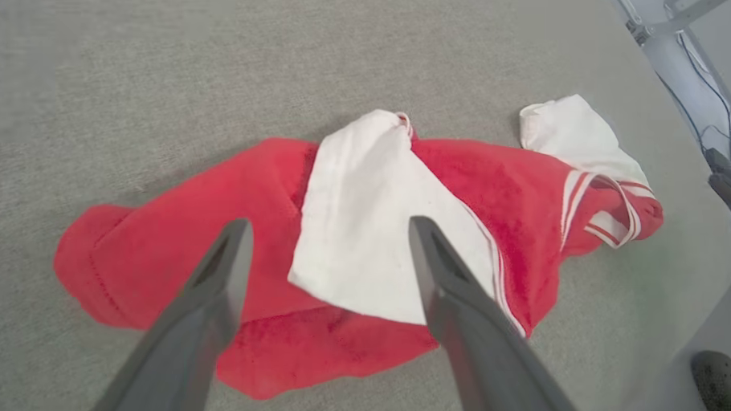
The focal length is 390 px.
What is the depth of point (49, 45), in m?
0.235
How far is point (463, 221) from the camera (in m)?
0.208
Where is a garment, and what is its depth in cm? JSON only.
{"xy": [161, 248], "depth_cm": 16.6}
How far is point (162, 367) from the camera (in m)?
0.063
